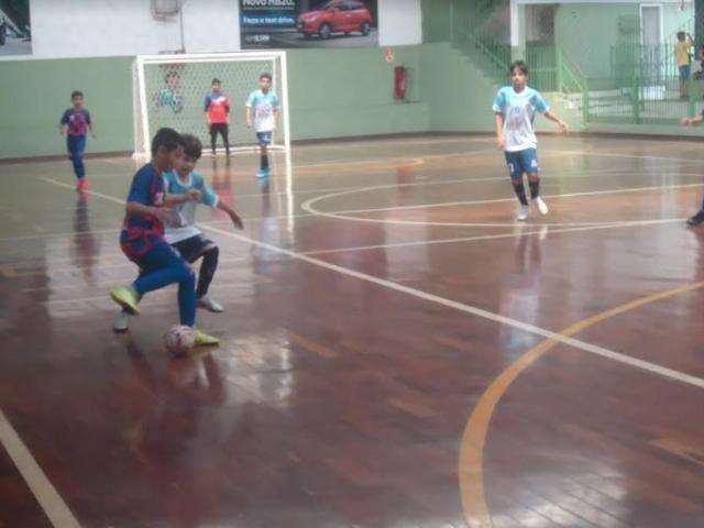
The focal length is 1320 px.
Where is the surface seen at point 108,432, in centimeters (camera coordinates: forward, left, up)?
(732, 135, -94)

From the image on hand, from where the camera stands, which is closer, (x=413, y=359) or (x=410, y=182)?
(x=413, y=359)

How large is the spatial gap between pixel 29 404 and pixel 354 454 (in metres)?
2.40

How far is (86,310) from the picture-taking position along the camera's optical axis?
1124 cm

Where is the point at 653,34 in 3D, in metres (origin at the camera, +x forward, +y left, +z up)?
(40.25, -9.19, 6.98)

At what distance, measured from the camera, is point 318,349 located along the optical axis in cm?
931

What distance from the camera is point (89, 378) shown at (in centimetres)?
870

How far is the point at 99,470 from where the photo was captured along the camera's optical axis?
6.60 metres

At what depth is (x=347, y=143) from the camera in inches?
1453

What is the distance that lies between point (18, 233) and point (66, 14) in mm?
19378

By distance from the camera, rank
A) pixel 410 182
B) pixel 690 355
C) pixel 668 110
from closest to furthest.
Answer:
pixel 690 355 < pixel 410 182 < pixel 668 110

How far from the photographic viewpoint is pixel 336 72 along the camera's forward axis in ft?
129

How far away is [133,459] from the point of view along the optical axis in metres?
6.77

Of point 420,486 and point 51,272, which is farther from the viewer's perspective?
point 51,272

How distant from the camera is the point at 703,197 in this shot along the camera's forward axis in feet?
55.4

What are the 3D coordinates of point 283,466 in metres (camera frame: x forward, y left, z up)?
(6.54, 0.34, -1.00)

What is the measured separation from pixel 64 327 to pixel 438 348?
3.18 meters

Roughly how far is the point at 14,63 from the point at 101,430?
29.1 meters

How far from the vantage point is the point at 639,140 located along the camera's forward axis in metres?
32.0

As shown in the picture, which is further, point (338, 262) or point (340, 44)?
point (340, 44)

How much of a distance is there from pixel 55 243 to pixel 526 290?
690 centimetres

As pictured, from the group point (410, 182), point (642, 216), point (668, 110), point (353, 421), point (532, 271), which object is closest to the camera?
point (353, 421)

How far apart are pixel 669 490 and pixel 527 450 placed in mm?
890
